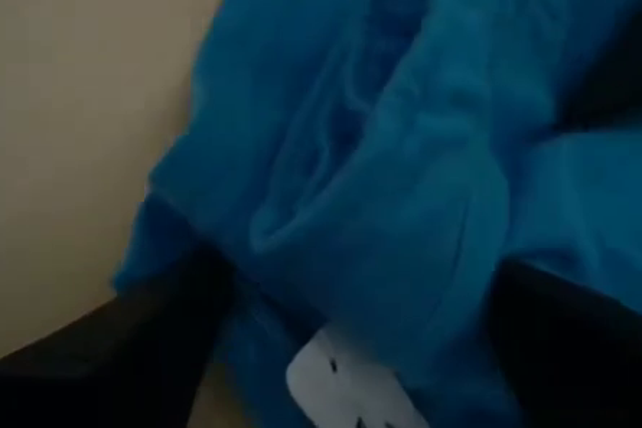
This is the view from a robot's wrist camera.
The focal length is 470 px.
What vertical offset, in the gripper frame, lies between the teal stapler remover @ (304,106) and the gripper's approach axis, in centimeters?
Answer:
No teal stapler remover visible
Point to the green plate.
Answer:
Not in frame
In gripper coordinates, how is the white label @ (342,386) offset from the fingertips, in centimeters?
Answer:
Left by 0.3 centimeters, then down by 1.4 centimeters, then back by 2.2 centimeters
